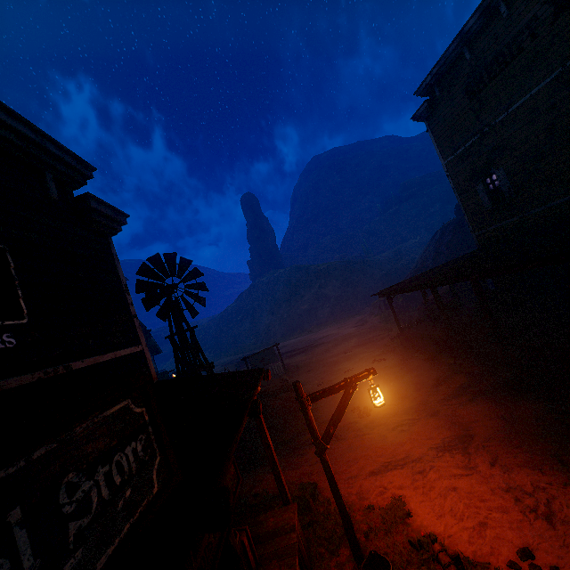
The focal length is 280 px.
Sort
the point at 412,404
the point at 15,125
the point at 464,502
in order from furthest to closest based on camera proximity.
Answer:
the point at 412,404, the point at 464,502, the point at 15,125

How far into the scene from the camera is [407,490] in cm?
644

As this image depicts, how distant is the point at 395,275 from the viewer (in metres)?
49.9

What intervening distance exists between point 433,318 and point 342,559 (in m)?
14.2

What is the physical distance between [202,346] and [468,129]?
2638 inches

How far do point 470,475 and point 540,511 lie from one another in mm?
1382

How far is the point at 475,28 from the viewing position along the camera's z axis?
11164mm

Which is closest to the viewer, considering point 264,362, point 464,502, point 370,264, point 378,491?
point 464,502

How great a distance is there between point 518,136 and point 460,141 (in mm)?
2775

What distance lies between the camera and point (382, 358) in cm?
1700

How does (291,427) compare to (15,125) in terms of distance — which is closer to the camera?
(15,125)

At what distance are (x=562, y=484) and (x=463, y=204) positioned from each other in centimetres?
1275

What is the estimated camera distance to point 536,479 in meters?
5.54

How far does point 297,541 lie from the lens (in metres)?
4.88

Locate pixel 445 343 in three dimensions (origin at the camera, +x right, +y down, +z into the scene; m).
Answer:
(7.53, 2.73, 13.34)

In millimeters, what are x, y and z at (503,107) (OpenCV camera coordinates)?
(8691, -7062, 11328)

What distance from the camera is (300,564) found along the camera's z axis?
486 cm

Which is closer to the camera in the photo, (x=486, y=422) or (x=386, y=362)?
(x=486, y=422)

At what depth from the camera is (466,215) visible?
14.6 meters

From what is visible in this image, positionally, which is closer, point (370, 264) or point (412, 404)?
point (412, 404)

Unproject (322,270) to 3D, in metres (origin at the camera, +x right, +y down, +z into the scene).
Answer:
(7.06, -2.74, 53.16)

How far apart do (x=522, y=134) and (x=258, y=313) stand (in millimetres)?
56505

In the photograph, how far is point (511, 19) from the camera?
10.1m
